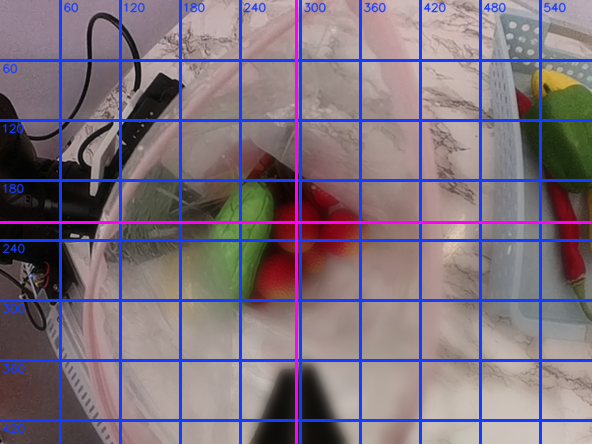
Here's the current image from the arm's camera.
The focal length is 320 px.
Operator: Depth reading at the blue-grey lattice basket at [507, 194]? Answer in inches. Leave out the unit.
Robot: 8.4
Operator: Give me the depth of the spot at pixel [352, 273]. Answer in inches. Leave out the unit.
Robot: 10.9
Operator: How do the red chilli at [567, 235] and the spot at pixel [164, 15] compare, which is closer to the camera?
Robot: red chilli at [567, 235]
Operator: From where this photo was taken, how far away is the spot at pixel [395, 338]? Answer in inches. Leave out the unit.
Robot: 9.9
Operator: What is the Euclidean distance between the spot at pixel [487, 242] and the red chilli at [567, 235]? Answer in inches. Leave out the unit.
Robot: 3.2
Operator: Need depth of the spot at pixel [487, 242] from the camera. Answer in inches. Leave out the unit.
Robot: 9.8
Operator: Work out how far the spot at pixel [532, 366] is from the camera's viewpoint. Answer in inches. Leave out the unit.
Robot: 8.1
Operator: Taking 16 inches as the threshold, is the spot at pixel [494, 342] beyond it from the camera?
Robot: No
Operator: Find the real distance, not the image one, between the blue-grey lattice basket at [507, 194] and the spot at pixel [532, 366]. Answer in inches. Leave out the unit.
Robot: 6.2
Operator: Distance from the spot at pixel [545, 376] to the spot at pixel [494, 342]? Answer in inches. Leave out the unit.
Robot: 2.7
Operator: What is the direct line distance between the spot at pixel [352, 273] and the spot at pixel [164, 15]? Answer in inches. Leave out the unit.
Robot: 23.5
